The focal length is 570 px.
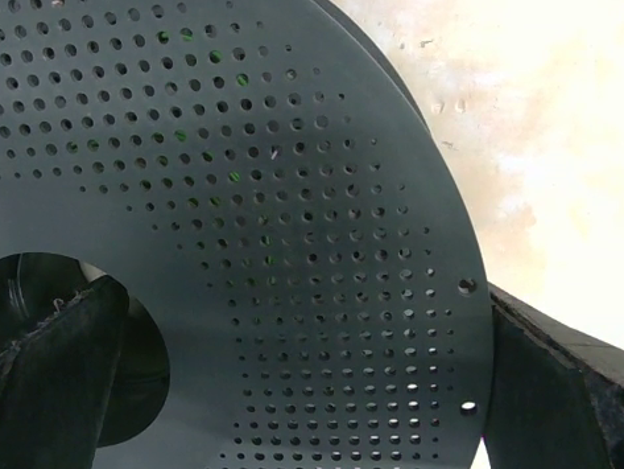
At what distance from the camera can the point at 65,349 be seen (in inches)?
4.31

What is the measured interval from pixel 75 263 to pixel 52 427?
3.7 centimetres

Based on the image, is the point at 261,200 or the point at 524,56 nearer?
the point at 261,200

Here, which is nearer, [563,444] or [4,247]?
[563,444]

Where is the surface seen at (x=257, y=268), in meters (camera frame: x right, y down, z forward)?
(-0.011, 0.007, 0.114)

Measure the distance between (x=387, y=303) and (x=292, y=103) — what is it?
43mm

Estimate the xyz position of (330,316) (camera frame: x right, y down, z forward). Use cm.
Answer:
(0.4, 1.7, 11.7)

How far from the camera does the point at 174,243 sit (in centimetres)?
11.3

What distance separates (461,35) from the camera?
0.163m

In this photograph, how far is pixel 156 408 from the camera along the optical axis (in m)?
0.130

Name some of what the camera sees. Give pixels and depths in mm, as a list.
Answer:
- dark grey round disc [116,140]: 108 mm

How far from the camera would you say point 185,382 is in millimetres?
125

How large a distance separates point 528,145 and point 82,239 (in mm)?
129

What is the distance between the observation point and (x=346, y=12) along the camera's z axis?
6.45 inches

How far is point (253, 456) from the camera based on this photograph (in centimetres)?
12.9

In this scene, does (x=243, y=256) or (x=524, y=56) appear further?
(x=524, y=56)

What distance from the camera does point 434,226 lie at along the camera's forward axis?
0.360 ft

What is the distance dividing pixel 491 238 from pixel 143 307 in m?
0.111
